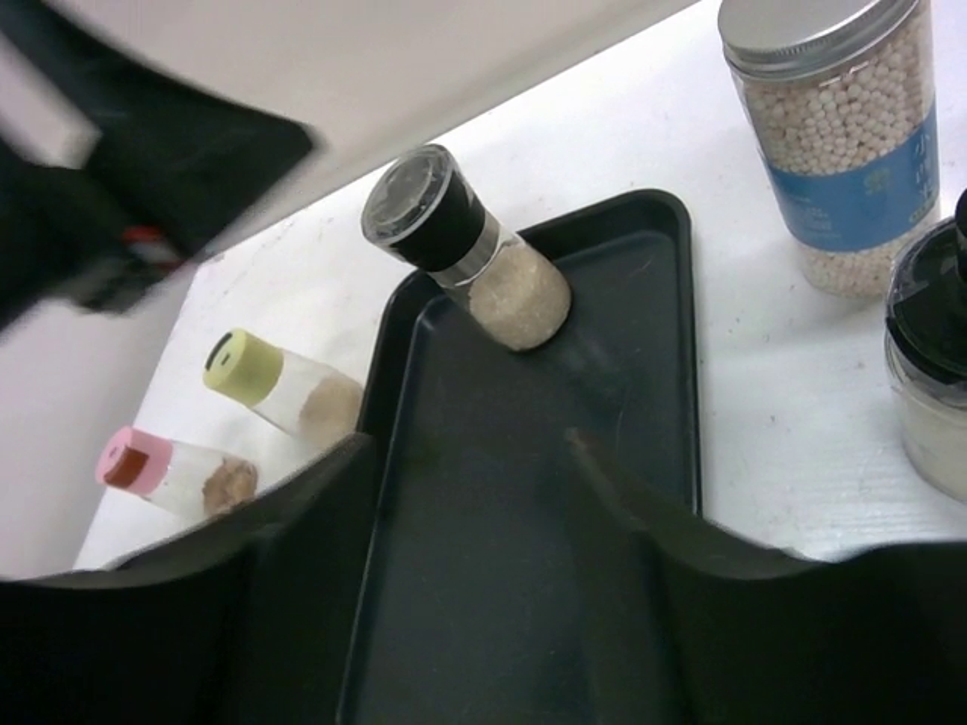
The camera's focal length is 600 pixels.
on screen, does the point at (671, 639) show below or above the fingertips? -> below
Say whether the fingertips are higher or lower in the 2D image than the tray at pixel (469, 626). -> higher
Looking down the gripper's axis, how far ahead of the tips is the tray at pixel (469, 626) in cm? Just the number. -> 2.0
